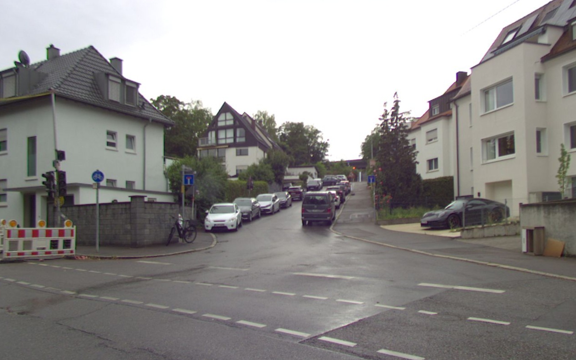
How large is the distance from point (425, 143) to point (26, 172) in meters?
35.8

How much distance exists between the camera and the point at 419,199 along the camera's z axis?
32004 mm

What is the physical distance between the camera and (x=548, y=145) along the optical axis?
25.2 metres

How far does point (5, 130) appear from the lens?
2682 centimetres

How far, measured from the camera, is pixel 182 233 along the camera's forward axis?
18.7 m

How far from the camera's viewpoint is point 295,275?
32.9 feet

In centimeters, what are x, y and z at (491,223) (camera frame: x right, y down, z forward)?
(904, 189, 1991)

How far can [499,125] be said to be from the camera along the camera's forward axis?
26826 mm

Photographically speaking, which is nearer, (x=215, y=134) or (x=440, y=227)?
(x=440, y=227)

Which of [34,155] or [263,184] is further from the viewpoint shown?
[263,184]

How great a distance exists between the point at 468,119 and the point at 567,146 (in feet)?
27.7

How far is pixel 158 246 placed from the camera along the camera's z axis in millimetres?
17866

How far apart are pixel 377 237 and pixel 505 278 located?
1137 centimetres

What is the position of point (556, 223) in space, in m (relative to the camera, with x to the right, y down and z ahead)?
(7.63, 1.19, 12.76)

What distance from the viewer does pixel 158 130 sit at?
31.2m

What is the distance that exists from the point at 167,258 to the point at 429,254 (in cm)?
831

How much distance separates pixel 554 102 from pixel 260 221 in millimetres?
18913

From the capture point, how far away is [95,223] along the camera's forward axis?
61.6ft

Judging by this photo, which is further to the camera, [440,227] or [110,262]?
[440,227]

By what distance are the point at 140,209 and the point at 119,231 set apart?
134 centimetres

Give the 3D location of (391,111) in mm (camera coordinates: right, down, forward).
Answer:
(7464, -4704, 32721)

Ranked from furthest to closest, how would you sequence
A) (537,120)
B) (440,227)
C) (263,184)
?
(263,184)
(537,120)
(440,227)

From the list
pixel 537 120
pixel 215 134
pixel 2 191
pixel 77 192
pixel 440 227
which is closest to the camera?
pixel 440 227
